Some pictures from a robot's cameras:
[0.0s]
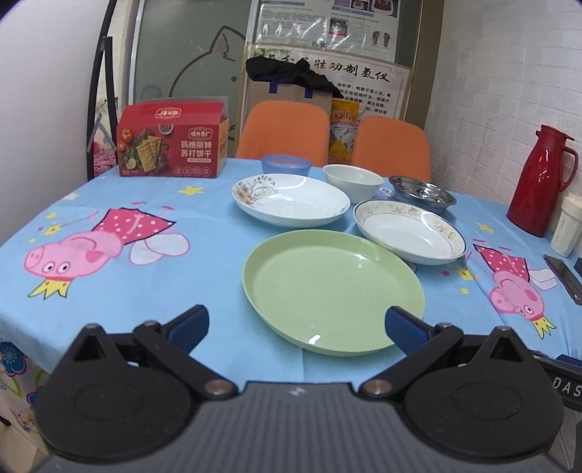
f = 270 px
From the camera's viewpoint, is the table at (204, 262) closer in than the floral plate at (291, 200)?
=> Yep.
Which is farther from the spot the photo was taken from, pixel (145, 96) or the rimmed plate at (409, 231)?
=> Out of pixel (145, 96) and the rimmed plate at (409, 231), the one further from the camera is pixel (145, 96).
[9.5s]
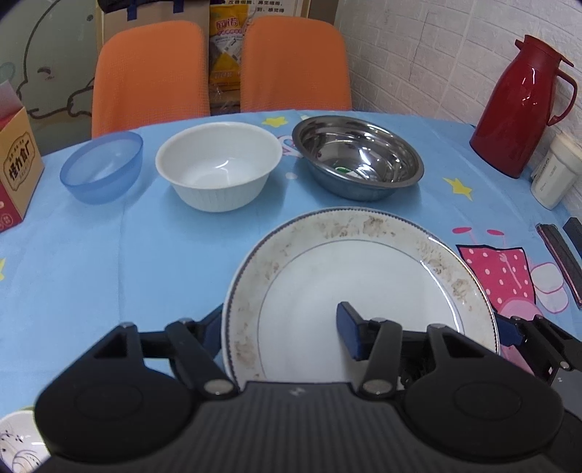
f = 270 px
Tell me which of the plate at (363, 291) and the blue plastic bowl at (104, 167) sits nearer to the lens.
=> The plate at (363, 291) and the blue plastic bowl at (104, 167) differ in depth, and the closer of them is the plate.
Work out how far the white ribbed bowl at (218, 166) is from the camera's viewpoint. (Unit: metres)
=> Seen from the camera, the white ribbed bowl at (218, 166) lies at a depth of 0.272 metres.
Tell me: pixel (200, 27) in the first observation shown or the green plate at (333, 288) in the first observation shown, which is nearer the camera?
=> Looking at pixel (200, 27) in the first observation shown and the green plate at (333, 288) in the first observation shown, the camera sits closer to the green plate at (333, 288) in the first observation shown.
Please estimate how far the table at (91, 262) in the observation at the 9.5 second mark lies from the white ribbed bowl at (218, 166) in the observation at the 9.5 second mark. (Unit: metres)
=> The 3D distance between the table at (91, 262) in the observation at the 9.5 second mark and the white ribbed bowl at (218, 166) in the observation at the 9.5 second mark comes to 0.162 metres.
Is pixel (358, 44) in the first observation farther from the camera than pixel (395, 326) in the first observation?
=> Yep.
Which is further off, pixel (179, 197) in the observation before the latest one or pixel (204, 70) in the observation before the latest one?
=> Ranking pixel (179, 197) in the observation before the latest one and pixel (204, 70) in the observation before the latest one by depth, the farther comes out as pixel (204, 70) in the observation before the latest one.
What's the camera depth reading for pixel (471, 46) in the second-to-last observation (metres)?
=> The depth at pixel (471, 46) in the second-to-last observation is 0.820 metres.
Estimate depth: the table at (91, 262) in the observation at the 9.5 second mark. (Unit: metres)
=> The camera is separated from the table at (91, 262) in the observation at the 9.5 second mark by 0.182 metres.
